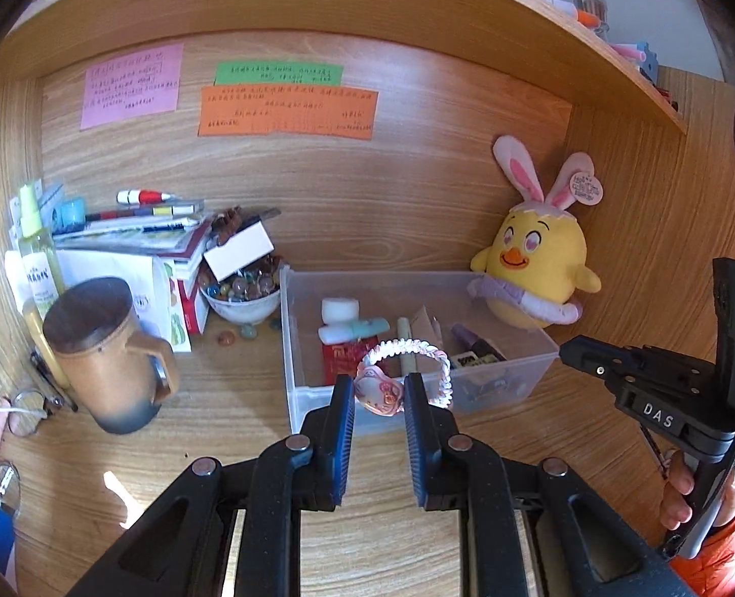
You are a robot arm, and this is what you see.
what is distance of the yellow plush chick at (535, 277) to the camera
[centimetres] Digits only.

34.9

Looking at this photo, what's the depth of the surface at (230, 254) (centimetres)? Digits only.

30.5

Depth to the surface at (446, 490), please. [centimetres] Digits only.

6.3

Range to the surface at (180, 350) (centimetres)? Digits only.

30.0

